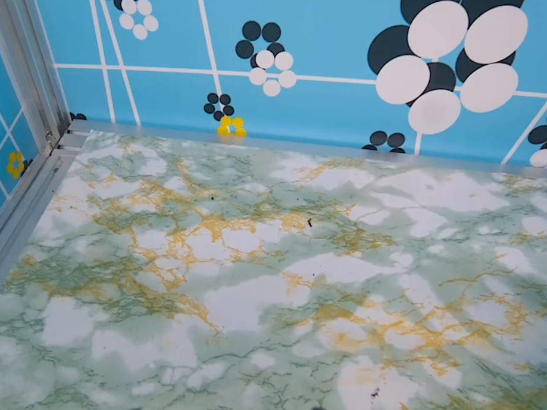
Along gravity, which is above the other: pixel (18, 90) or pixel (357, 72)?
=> Pixel (357, 72).
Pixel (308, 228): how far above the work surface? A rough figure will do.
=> About 0 mm.
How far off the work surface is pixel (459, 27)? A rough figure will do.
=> About 126 mm.
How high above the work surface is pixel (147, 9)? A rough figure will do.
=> About 124 mm.
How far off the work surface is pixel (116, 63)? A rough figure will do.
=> About 63 mm.
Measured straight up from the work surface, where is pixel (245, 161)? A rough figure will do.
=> About 0 mm.
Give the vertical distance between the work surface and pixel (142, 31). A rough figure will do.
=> About 101 mm.
